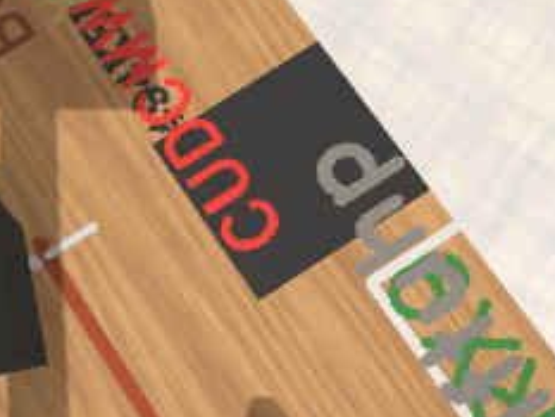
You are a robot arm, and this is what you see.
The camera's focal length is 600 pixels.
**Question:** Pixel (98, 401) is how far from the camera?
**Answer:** 14.7 cm

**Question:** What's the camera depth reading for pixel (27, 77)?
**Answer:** 16.7 cm

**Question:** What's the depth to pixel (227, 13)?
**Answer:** 18.4 cm

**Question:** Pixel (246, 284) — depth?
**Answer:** 16.4 cm

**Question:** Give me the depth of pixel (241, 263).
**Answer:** 16.5 cm

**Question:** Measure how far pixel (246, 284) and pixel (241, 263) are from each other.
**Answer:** 0.6 cm

